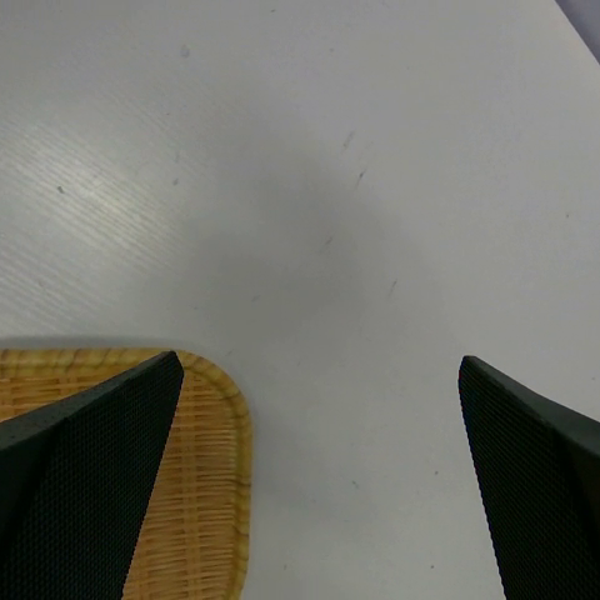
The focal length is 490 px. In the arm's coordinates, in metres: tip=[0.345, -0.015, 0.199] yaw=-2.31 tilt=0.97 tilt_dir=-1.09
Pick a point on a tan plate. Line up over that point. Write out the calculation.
Tan plate: pixel (193, 546)
Where the gripper would land: (200, 329)
Gap right in the picture ≈ -0.004 m
Gap up in the picture ≈ -0.139 m
Picture right, in the arm's axes = (cos(yaw), sin(yaw)) = (cos(-2.31), sin(-2.31)) = (-0.674, -0.739)
Picture up, in the arm's axes = (-sin(yaw), cos(yaw)) = (0.739, -0.674)
Move = gap right × picture right + gap up × picture up = -0.004 × (-0.674, -0.739) + (-0.139) × (0.739, -0.674) = (-0.100, 0.097) m
Goal = tip + move = (0.345, -0.015) + (-0.100, 0.097) = (0.245, 0.082) m
Distance to move = √((-0.100)² + 0.097²) = 0.139 m
Lined up before moving (within 0.02 m)? 0.139 ≥ 0.02, so no
